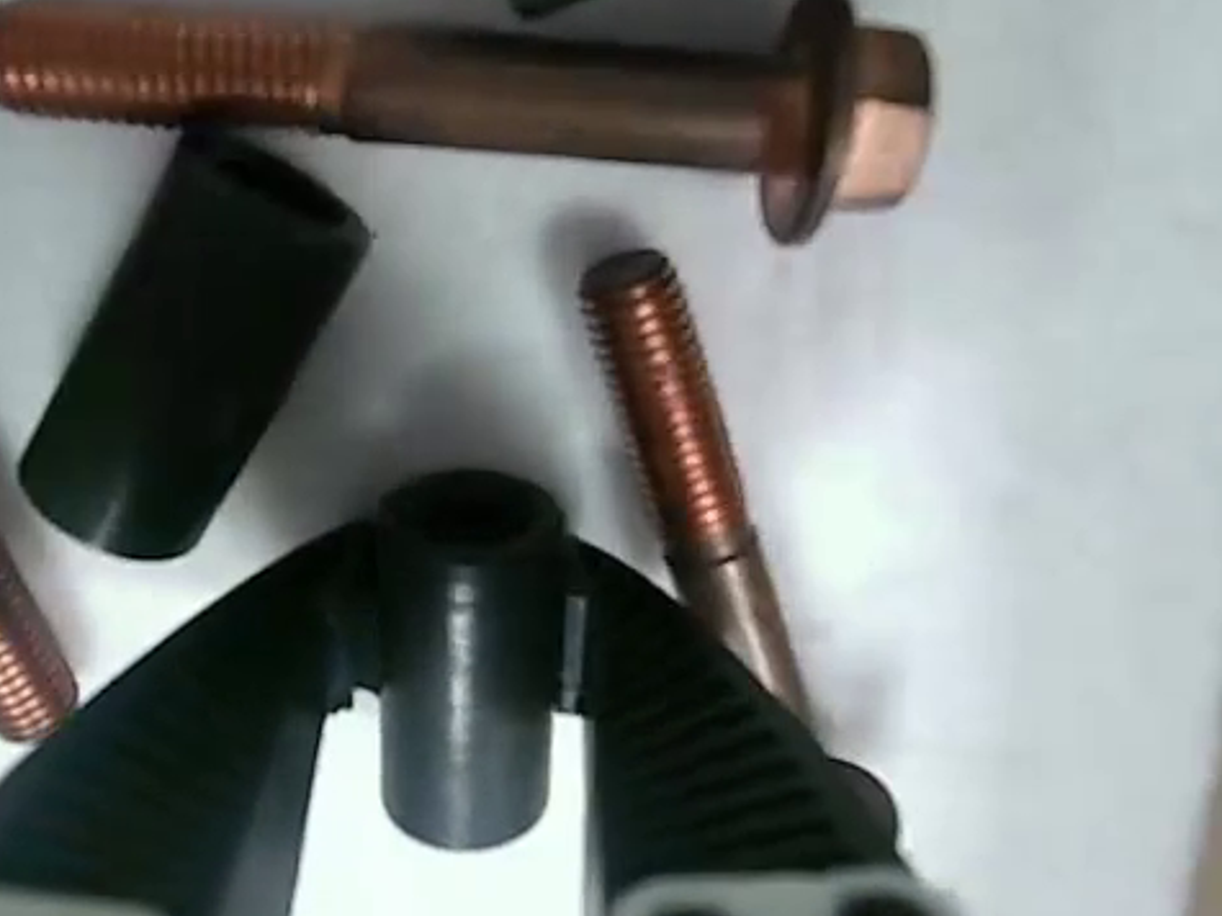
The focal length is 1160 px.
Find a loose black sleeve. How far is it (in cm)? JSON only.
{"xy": [194, 351], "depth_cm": 10.1}
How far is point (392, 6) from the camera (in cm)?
9.9
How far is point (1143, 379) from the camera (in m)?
0.113
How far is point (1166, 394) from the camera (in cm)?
11.4
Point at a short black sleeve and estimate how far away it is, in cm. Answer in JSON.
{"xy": [461, 675], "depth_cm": 10.8}
